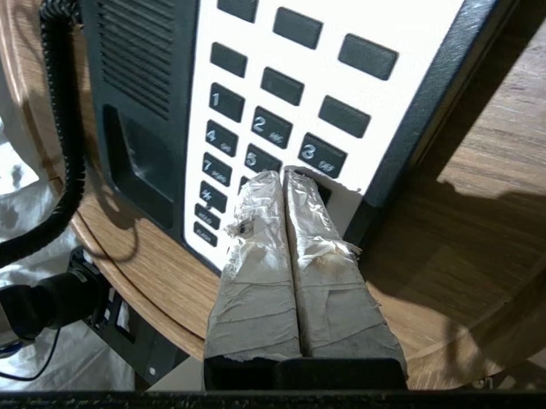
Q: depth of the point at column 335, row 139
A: Roughly 0.113 m.
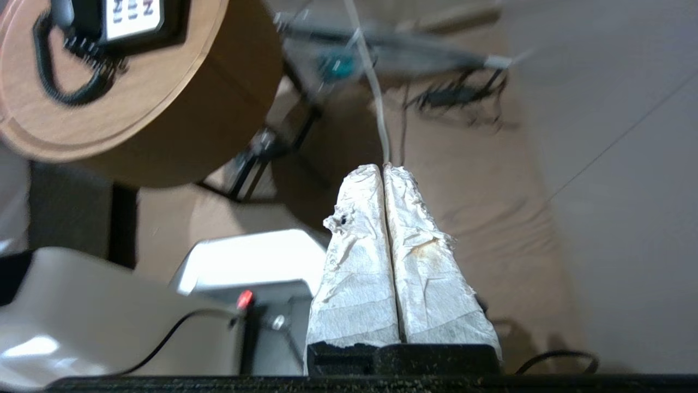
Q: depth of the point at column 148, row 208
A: Roughly 1.140 m.
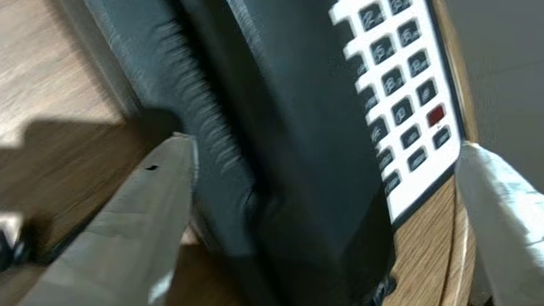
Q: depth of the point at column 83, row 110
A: Roughly 0.177 m.
